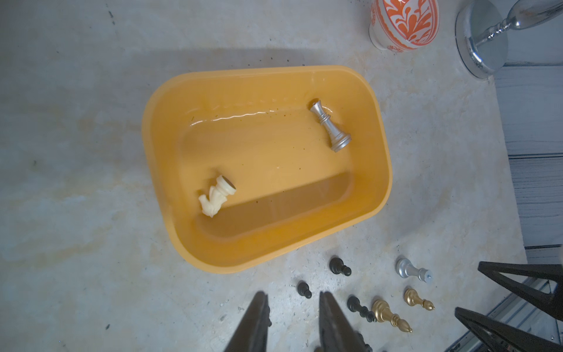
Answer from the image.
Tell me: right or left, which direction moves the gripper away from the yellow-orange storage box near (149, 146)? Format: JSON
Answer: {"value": "right"}
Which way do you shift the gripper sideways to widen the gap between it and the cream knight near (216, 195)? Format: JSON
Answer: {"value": "right"}
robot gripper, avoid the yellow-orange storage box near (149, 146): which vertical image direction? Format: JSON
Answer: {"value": "down"}
